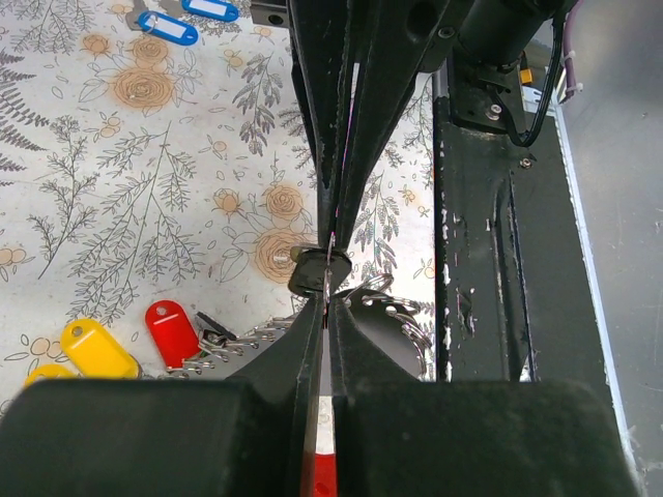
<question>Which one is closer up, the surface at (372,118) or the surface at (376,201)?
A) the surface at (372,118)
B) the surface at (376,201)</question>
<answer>A</answer>
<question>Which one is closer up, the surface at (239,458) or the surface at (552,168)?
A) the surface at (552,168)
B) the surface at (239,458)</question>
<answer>B</answer>
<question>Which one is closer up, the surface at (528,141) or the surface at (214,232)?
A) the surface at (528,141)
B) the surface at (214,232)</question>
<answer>B</answer>
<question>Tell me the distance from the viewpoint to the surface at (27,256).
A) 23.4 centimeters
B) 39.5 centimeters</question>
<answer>A</answer>
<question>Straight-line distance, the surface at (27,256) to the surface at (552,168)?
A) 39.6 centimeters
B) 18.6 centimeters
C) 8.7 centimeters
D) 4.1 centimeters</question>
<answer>A</answer>
